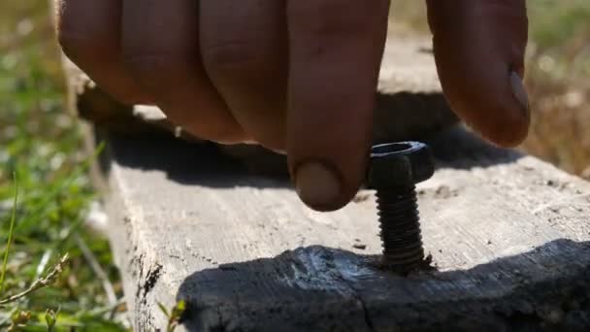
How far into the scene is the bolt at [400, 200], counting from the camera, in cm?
28 centimetres.
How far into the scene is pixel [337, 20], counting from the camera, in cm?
24 centimetres.
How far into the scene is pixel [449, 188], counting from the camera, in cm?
35 centimetres.
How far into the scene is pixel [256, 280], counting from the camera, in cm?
27 centimetres.
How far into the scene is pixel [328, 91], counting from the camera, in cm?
24 centimetres.
